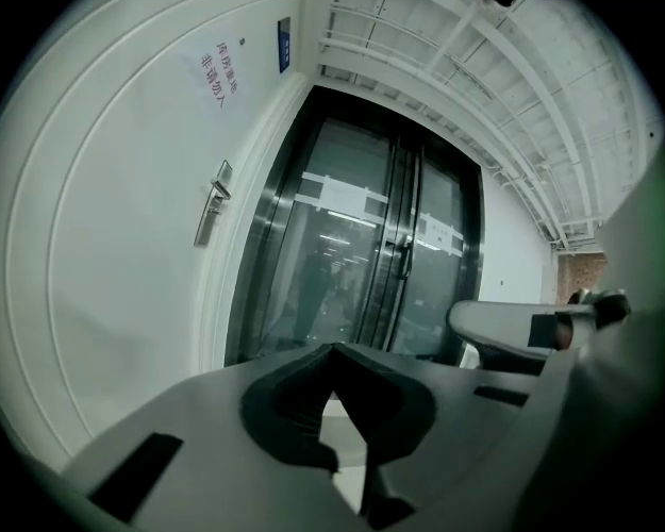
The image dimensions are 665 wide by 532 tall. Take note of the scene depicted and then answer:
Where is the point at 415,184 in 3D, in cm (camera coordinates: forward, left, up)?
(118.0, -69.6, 68.4)

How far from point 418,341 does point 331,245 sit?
3.463ft

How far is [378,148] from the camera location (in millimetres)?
1152

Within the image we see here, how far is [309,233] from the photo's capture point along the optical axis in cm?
103.4

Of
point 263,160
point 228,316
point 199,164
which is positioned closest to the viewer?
point 199,164

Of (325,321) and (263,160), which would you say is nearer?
(263,160)

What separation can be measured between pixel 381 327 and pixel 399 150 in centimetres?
147.3

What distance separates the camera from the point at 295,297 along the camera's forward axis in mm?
1012

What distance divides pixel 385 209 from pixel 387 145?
0.64m

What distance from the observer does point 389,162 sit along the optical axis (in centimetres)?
116.3

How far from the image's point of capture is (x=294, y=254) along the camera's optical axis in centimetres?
101.4

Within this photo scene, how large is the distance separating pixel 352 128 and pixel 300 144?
1.637 ft

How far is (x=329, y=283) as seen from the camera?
3.447 ft

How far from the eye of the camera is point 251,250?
88.3 centimetres

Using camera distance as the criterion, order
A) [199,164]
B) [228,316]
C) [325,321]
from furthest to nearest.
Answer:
[325,321] → [228,316] → [199,164]

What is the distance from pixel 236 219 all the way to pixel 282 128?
27.88 inches

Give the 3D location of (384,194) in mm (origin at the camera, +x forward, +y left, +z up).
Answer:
(1137, -398, 549)

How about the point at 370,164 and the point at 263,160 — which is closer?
the point at 263,160

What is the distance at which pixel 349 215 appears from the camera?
108.2 centimetres

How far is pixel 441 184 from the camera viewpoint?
1.26 m

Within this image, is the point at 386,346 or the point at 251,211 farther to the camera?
the point at 386,346

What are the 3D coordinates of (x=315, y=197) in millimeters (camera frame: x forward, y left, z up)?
(1046, 116, 471)

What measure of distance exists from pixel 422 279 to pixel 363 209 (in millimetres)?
720
